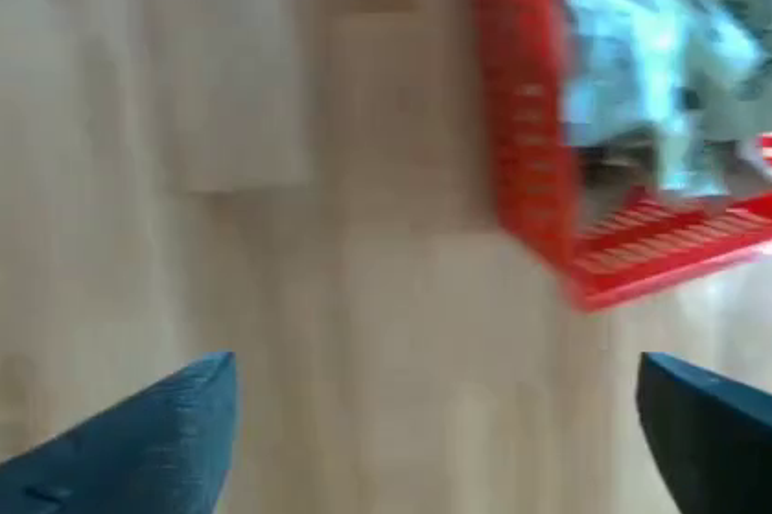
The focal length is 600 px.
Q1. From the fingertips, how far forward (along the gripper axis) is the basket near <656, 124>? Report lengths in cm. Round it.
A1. 9 cm.

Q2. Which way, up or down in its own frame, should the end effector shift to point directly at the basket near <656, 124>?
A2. Up.

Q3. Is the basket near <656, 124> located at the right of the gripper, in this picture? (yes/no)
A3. Yes.

